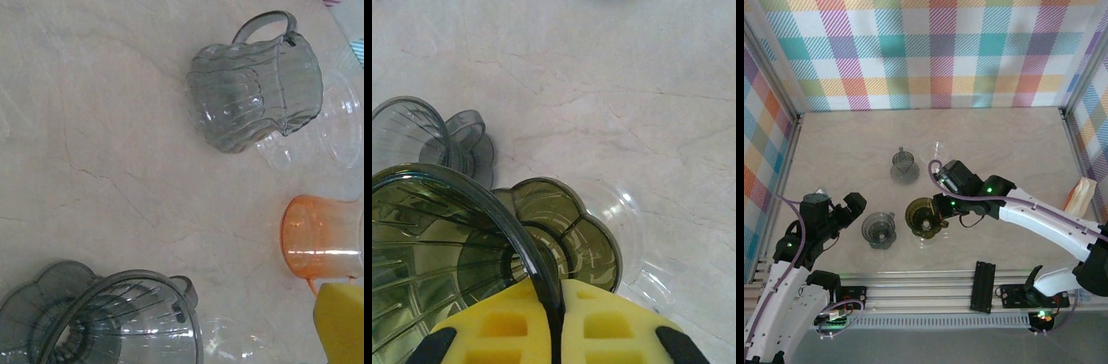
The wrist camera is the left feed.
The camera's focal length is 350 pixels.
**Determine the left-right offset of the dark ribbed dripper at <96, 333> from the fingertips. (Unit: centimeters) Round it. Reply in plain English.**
To be in line with the dark ribbed dripper at <96, 333>, the fingertips should slide 3 cm to the left.

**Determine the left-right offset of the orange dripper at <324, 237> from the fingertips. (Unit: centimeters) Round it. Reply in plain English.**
To be in line with the orange dripper at <324, 237>, the fingertips should slide 21 cm to the right.

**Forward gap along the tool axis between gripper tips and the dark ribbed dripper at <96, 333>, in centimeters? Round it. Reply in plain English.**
Counting only the direction the gripper points, the dark ribbed dripper at <96, 333> is ahead of the jaw tips by 9 cm.

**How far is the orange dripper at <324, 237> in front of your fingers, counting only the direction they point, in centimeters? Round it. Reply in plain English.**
Only counting the approach direction, the orange dripper at <324, 237> is forward of the fingertip plane by 24 cm.

